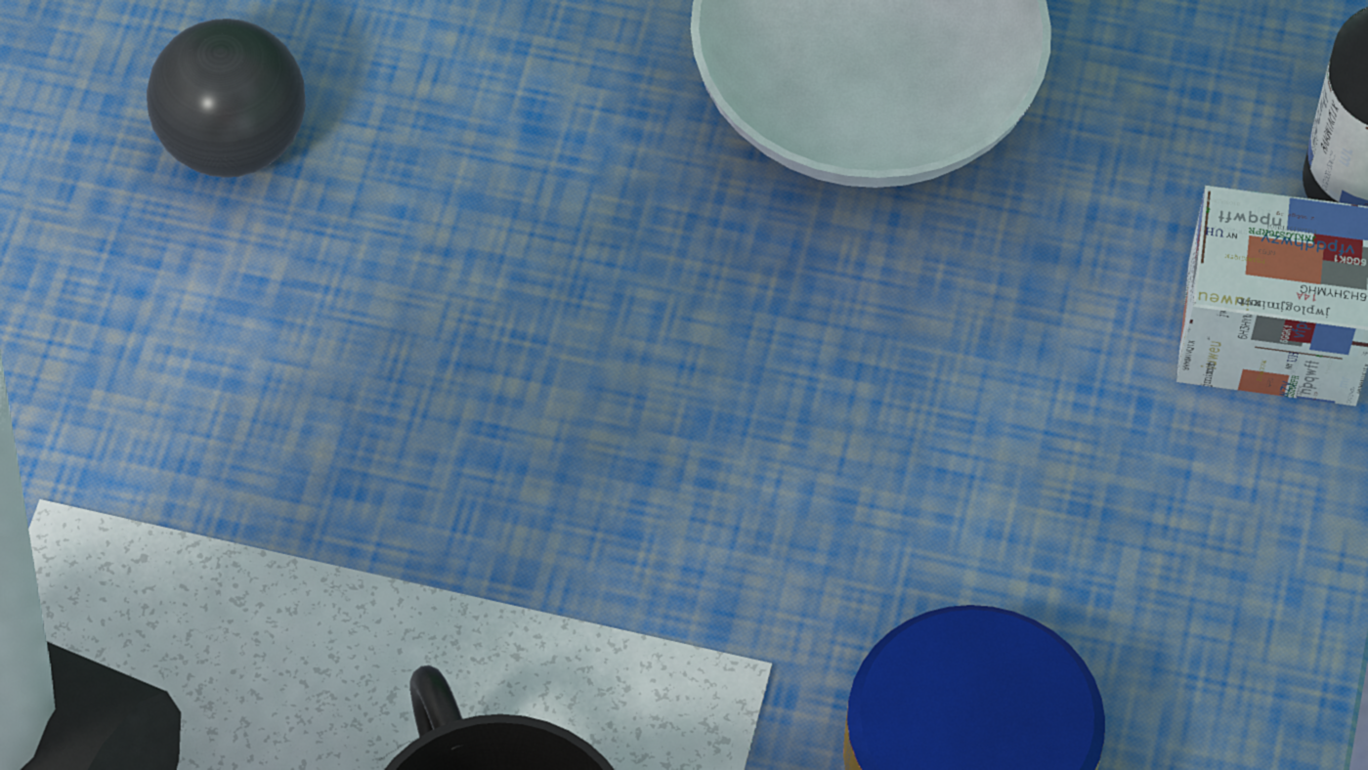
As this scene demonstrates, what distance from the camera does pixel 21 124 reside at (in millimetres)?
1558

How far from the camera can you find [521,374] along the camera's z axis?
1506 millimetres

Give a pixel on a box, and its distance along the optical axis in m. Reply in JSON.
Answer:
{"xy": [1277, 297], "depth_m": 1.467}

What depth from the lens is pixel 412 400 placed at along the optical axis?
4.919 ft

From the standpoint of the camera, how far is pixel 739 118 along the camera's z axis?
4.992ft

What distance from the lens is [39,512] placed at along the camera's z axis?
57.90 inches

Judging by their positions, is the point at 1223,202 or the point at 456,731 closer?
the point at 456,731

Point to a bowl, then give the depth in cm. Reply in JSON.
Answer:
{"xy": [872, 80], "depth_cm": 156.9}

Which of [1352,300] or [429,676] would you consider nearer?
[429,676]

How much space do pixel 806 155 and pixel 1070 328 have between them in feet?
0.378

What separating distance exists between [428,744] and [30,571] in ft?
0.601

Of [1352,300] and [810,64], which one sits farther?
[810,64]

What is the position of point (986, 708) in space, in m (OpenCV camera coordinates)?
(0.099, 0.106, 1.401)

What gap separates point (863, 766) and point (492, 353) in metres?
0.219

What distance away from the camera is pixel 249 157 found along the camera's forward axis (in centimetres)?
151.6

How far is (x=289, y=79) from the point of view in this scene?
1517mm

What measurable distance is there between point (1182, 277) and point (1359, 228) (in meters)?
0.076

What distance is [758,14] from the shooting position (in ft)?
5.171

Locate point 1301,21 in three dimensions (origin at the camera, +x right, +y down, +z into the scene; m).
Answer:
(0.230, -0.136, 1.591)
